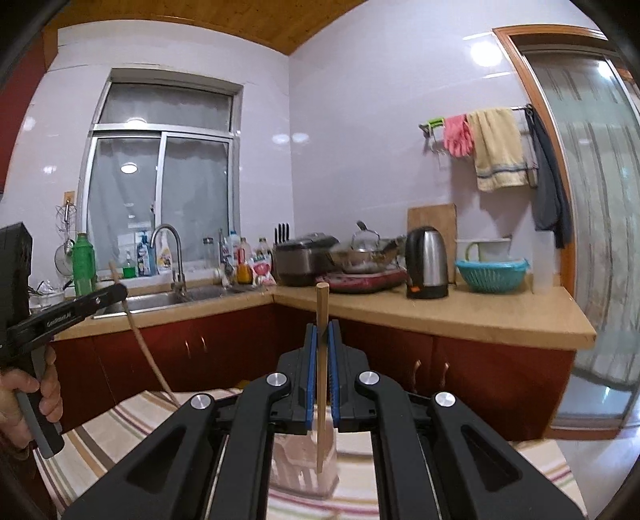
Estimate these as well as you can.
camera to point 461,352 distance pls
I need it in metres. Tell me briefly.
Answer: 0.50 metres.
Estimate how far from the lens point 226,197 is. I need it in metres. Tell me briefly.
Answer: Approximately 1.67 metres.
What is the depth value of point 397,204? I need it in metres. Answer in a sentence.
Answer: Its depth is about 1.21 metres.
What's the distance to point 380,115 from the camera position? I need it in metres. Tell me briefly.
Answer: Approximately 1.19 metres.
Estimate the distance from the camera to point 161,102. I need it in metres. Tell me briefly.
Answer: 1.24 metres, roughly.
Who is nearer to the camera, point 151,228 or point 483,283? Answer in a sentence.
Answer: That's point 483,283.
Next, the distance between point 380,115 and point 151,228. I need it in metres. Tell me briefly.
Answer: Roughly 1.57 metres in a straight line.
